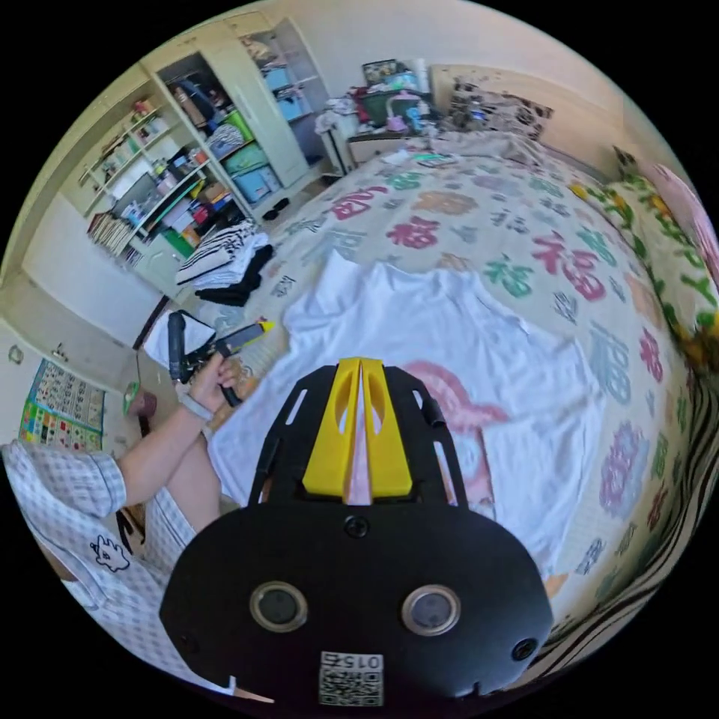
Determine whether pixel column 314, row 305 is positioned farther from the camera than pixel column 264, row 209. Answer: No.
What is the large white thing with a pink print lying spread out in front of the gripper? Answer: A T-shirt
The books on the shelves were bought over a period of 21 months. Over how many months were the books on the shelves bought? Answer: 21 months
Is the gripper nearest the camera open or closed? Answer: Closed or nearly closed
Q: distance between the spot at column 479, row 352 and the bedspread at column 523, row 225? Answer: Around 40.9 cm.
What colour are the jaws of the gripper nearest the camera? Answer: Yellow
